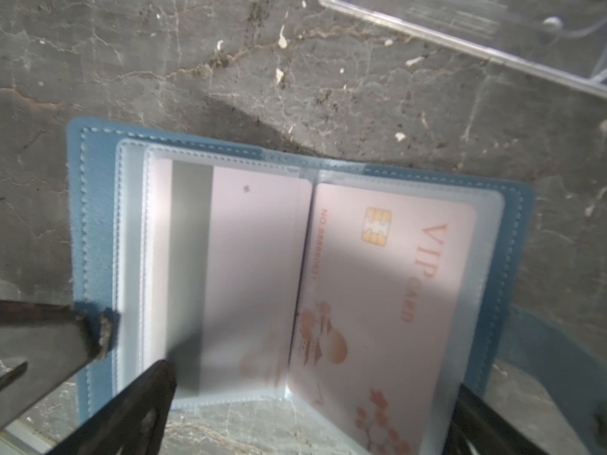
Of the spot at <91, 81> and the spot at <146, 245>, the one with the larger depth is the spot at <91, 81>.
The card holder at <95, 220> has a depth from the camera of 3.0 in.
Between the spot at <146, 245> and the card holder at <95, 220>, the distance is 0.6 in.
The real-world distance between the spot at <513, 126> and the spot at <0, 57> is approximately 9.7 in.
